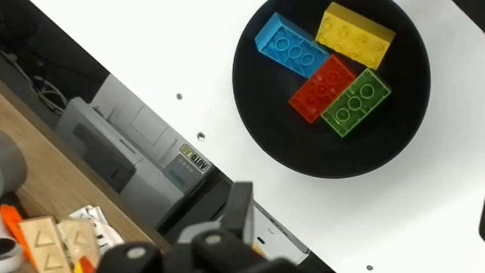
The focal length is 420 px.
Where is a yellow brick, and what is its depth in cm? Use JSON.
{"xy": [352, 37], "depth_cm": 35.9}
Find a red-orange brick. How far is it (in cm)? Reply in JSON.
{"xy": [324, 86], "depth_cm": 40.5}
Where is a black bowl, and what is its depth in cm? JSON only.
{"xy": [275, 137], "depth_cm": 41.2}
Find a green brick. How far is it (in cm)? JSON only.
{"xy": [357, 102], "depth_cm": 39.2}
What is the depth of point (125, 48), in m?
0.476
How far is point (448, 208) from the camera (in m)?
0.446
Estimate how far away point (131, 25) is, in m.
0.462
